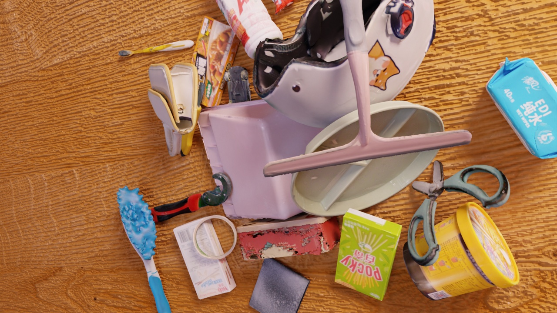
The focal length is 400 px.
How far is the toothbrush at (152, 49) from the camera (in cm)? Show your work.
Opposite edges: (118, 54), (194, 43)
Physical span across the line of sight: about 15.3 cm
Apparent span = sqrt((194 - 118)^2 + (54 - 43)^2) = 77 px
Depth = focal length * physical span / apparent span = 400 * 15.3 / 77 = 79.5 cm
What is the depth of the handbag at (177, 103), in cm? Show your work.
Opposite edges: (176, 63), (184, 155)
Physical span across the line of sight: about 17.0 cm
Apparent span = sqrt((184 - 176)^2 + (155 - 63)^2) = 92 px
Depth = focal length * physical span / apparent span = 400 * 17.0 / 92 = 73.9 cm
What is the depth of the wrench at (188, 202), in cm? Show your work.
Opposite edges: (154, 221), (230, 179)
Physical span across the line of sight: about 17.2 cm
Apparent span = sqrt((230 - 154)^2 + (221 - 179)^2) = 87 px
Depth = focal length * physical span / apparent span = 400 * 17.2 / 87 = 79.1 cm
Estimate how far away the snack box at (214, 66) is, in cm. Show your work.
Opposite edges: (228, 25), (202, 105)
Physical span across the line of sight: about 15.7 cm
Apparent span = sqrt((228 - 202)^2 + (105 - 25)^2) = 84 px
Depth = focal length * physical span / apparent span = 400 * 15.7 / 84 = 74.8 cm
